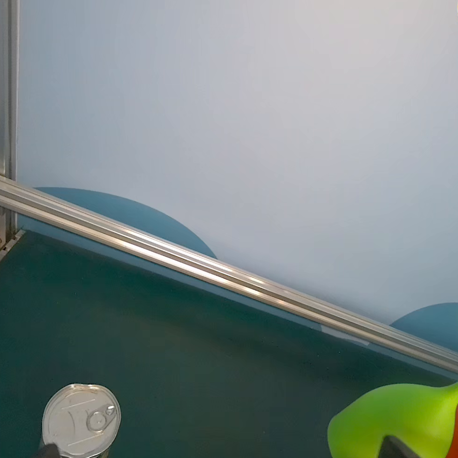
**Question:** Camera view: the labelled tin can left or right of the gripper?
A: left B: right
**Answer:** A

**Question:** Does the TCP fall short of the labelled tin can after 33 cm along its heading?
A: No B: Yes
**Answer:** A

